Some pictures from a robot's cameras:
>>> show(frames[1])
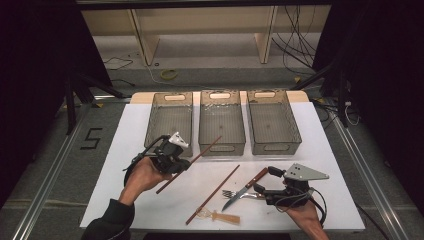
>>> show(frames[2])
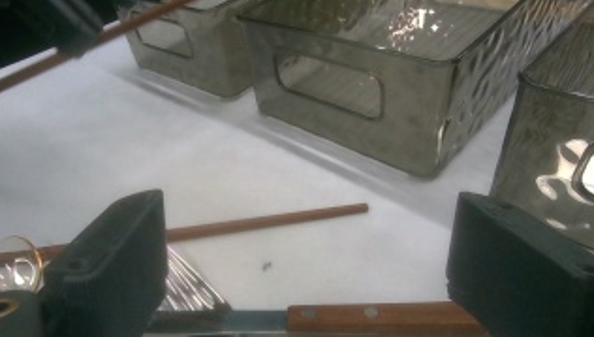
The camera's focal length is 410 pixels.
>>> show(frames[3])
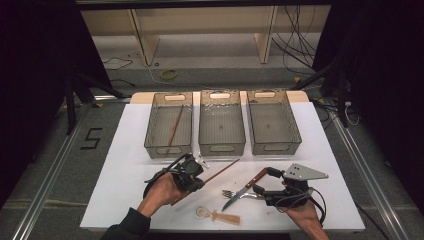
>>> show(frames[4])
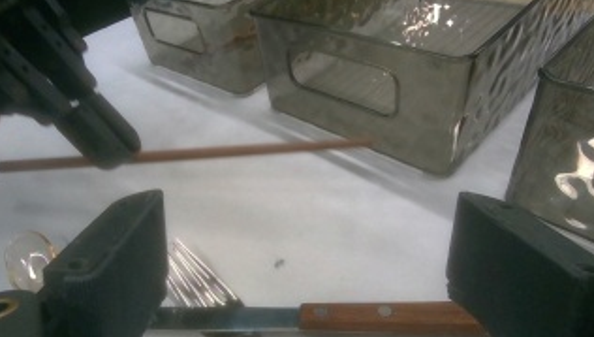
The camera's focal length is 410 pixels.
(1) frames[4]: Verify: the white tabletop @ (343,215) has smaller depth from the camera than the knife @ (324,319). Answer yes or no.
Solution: No.
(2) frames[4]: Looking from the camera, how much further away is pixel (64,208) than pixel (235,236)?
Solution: 3.5 centimetres.
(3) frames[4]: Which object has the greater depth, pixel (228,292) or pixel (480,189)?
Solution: Pixel (480,189).
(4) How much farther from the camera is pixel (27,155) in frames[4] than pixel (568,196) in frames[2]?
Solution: 12.7 centimetres.
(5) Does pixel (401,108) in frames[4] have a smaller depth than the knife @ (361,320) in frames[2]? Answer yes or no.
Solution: No.
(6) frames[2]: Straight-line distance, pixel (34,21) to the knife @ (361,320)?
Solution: 23.6 centimetres.
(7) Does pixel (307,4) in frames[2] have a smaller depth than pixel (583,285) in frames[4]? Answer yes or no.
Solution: No.
